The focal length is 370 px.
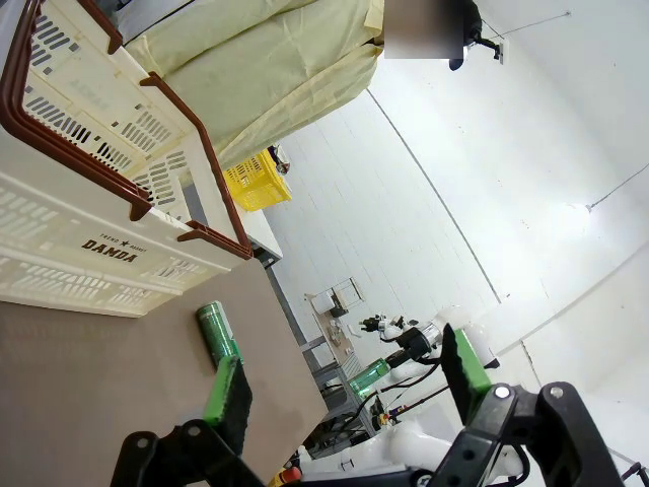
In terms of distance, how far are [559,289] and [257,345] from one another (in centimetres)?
437.9

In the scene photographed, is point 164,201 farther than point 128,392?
Yes

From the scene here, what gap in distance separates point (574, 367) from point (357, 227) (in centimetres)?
345.7

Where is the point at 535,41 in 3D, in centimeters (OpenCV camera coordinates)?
(299.3, -297.0, 403.9)

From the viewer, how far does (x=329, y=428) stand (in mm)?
2724

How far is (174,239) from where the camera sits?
1.106ft

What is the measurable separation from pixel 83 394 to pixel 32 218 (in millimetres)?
220

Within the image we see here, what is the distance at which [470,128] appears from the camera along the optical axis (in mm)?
4405

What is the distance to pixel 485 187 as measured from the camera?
14.165 feet

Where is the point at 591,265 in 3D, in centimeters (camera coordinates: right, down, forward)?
(340.0, 20.3, 384.7)

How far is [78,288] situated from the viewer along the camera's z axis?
32.4cm

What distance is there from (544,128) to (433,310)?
2.839 m

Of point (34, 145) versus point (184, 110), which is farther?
point (184, 110)

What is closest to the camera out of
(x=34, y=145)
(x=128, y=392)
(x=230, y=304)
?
(x=34, y=145)

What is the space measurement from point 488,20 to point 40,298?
19.320ft

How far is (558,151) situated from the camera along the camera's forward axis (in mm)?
4018

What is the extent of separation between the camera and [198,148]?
52.8cm

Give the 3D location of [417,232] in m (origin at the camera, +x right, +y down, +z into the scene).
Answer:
(1.147, -0.209, 4.527)

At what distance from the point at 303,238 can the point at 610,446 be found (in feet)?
14.725

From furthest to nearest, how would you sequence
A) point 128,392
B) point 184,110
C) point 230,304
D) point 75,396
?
point 230,304, point 184,110, point 128,392, point 75,396

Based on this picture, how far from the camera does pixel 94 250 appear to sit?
0.284 metres

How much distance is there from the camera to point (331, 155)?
4.886m

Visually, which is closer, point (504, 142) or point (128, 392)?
point (128, 392)
